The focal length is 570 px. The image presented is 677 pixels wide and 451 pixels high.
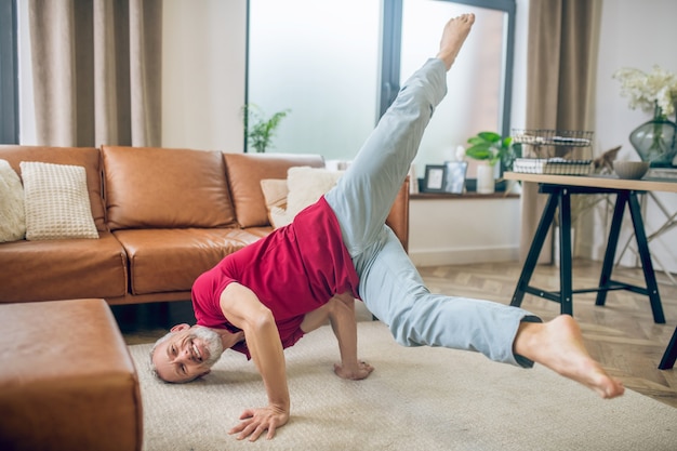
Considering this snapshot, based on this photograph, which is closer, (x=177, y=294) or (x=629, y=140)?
(x=177, y=294)

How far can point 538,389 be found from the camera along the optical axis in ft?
6.89

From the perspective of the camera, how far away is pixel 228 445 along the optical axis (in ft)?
5.35

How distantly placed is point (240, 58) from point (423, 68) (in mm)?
2080

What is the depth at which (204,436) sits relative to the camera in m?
1.68

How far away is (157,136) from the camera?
350 centimetres

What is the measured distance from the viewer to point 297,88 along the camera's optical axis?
4137mm

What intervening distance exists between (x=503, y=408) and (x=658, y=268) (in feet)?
10.0

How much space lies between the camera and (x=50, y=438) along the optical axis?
3.66 ft

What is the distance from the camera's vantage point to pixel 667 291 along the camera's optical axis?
3.74m

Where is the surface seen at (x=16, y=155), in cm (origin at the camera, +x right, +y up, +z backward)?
(-157, 34, -280)

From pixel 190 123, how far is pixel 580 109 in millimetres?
3139

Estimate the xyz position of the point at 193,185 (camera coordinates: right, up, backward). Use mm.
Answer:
(-800, 220, -3146)

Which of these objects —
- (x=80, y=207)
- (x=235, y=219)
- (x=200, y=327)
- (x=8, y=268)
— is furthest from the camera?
(x=235, y=219)

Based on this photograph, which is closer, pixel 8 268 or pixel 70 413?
pixel 70 413

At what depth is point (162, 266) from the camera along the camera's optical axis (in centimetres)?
246

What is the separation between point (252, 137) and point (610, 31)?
3.09 metres

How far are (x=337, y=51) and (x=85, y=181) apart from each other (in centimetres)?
214

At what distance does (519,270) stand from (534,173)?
5.06 feet

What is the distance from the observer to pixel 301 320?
2.04m

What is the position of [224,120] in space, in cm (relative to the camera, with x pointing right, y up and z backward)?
(-76, 70, -379)

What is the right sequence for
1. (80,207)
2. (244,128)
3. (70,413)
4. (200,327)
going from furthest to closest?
1. (244,128)
2. (80,207)
3. (200,327)
4. (70,413)

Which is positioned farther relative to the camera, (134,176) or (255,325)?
(134,176)
